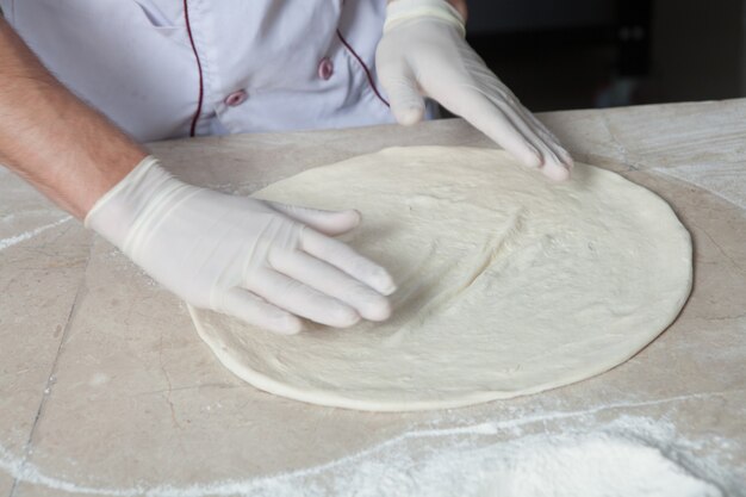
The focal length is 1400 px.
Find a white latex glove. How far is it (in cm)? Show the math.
Position in the image: (241, 253)
Edge pixels: (95, 205), (386, 300)
Apparent size = √((386 - 95)² + (300 - 205)²) = 306 px
True size ≈ 20.6 cm
Distance = focal length × true size / apparent size = 1400 × 20.6 / 306 = 94.2 cm
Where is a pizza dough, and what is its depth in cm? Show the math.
Position in the image: (476, 283)
Edge pixels: (200, 333), (690, 243)
Apparent size = √((690 - 200)² + (333 - 243)²) = 498 px
True size ≈ 34.7 cm
Distance = focal length × true size / apparent size = 1400 × 34.7 / 498 = 97.6 cm
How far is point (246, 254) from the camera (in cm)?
93.4
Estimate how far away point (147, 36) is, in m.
1.146
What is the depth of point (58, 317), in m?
0.987
